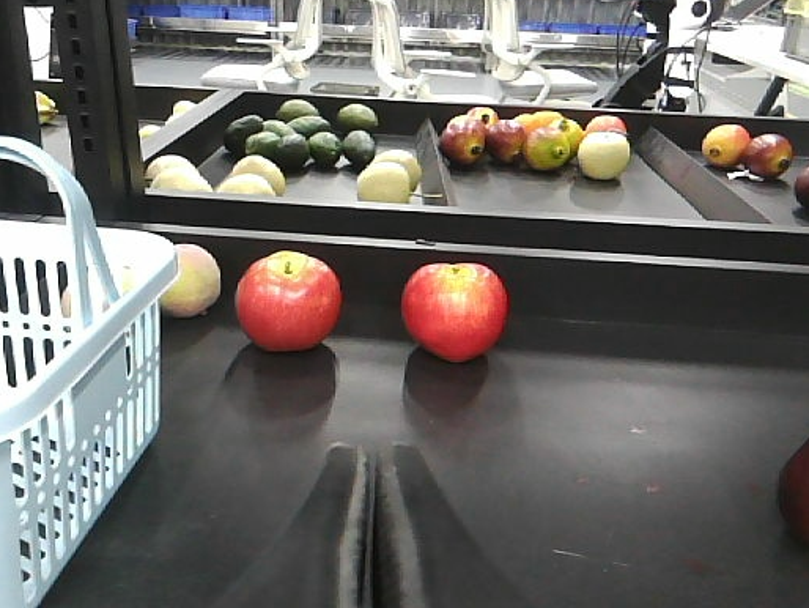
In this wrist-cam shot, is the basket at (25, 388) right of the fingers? no
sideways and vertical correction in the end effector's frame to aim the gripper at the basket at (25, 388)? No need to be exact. left: 16 centimeters and down: 10 centimeters
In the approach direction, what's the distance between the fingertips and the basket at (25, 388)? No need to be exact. 23 centimeters
